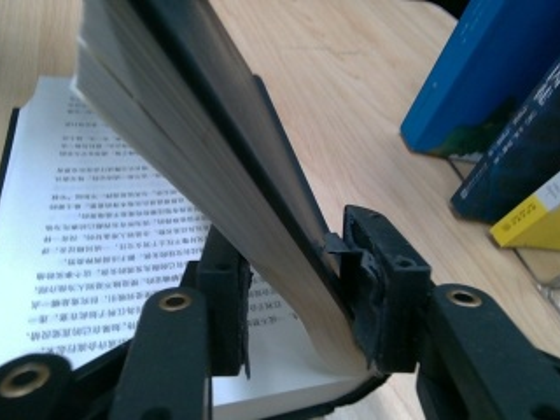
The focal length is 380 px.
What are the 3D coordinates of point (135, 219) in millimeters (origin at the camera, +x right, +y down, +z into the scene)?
(-78, 5, 202)

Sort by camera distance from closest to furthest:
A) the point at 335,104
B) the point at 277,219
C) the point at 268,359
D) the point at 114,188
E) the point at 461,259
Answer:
the point at 277,219 < the point at 268,359 < the point at 114,188 < the point at 461,259 < the point at 335,104

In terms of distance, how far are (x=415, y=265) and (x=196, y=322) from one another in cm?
4.4

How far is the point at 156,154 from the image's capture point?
6.3 centimetres

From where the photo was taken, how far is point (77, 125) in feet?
0.784

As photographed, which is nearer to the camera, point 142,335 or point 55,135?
point 142,335

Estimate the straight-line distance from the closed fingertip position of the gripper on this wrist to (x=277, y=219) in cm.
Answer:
3.9

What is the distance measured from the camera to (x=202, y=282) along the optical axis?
7.6 cm

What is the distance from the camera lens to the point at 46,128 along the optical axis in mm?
231

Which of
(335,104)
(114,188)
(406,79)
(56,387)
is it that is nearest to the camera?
(56,387)

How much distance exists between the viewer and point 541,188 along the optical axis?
222mm

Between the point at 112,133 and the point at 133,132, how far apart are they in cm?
19.9

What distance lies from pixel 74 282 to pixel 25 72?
0.594 feet

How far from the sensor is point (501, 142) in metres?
0.229

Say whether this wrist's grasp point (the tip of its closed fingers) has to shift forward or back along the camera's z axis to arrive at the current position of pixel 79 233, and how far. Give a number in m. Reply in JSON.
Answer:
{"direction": "forward", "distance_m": 0.078}

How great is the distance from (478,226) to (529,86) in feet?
0.330

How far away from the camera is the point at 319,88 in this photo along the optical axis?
13.30 inches

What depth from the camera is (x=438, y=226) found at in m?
0.257

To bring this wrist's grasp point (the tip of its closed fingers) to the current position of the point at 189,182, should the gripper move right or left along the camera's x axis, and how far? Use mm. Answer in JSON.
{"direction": "left", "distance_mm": 20}

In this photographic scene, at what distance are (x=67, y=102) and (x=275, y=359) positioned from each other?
8.52 inches

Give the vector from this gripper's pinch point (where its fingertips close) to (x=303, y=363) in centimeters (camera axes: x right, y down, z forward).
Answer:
(0.6, 5.7, 4.5)

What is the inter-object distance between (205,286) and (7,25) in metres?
0.340

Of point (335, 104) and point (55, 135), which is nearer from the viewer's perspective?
point (55, 135)

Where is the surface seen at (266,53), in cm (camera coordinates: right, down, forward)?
(-1.3, -14.8, 35.8)

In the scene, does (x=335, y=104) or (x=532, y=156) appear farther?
(x=335, y=104)

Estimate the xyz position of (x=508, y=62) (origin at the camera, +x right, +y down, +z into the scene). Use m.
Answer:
(0.146, -0.095, 0.248)

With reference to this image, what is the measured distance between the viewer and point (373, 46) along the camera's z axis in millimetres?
423
